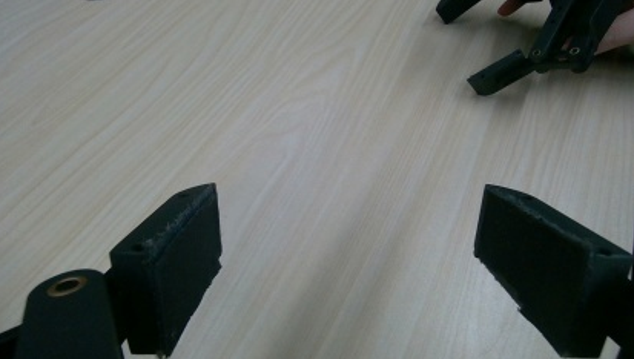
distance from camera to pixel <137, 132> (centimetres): 25.5
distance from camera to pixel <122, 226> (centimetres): 21.8
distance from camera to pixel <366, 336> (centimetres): 18.5
